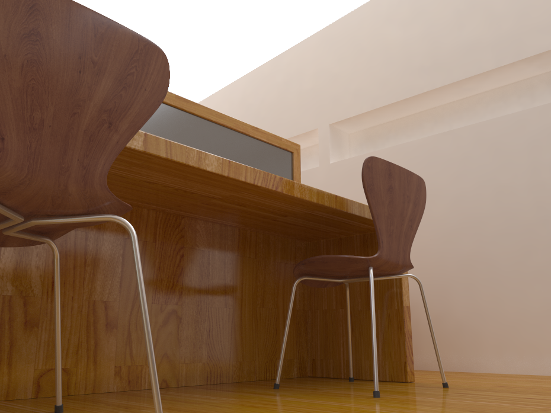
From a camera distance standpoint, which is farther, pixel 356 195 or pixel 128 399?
pixel 356 195

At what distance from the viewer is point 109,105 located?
894mm

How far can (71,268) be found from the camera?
1.48 metres

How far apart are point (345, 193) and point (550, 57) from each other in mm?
1253

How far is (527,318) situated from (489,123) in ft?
3.12

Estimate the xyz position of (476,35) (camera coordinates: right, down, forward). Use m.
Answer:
(1.04, -0.89, 2.75)

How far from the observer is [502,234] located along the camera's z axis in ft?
8.13

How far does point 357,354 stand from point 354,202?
621 millimetres

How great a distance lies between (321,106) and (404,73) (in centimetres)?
60

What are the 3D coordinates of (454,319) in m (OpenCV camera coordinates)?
(0.87, 0.55, 2.56)

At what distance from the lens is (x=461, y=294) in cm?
256

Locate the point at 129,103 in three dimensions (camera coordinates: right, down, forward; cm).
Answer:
(-26, -18, 93)

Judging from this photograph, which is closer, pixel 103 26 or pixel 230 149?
pixel 103 26

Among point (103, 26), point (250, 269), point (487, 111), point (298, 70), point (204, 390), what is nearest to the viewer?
point (103, 26)

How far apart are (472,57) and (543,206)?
0.87 m

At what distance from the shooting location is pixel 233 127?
2.12 m

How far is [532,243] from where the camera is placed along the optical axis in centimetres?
238

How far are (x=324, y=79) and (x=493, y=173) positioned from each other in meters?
1.32

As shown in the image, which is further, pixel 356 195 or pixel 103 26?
pixel 356 195

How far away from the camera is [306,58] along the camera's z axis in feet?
11.7

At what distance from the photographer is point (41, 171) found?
812mm

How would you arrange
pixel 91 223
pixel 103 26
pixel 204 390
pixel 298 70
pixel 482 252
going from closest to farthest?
pixel 103 26 < pixel 91 223 < pixel 204 390 < pixel 482 252 < pixel 298 70

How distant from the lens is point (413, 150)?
288 centimetres
